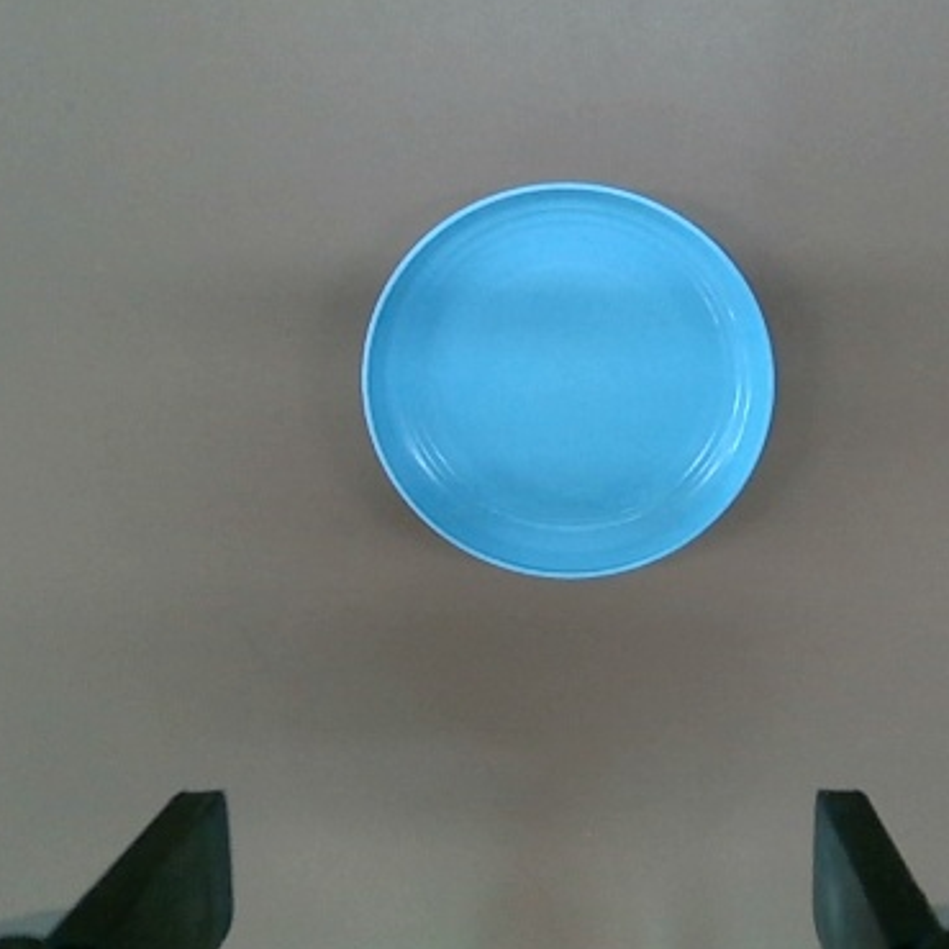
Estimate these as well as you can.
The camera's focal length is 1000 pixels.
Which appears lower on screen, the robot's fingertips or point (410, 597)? the robot's fingertips
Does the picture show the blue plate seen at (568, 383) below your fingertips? no
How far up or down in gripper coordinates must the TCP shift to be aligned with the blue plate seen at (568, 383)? up: 5.9 centimetres
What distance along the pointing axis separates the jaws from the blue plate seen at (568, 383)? 33.9 centimetres
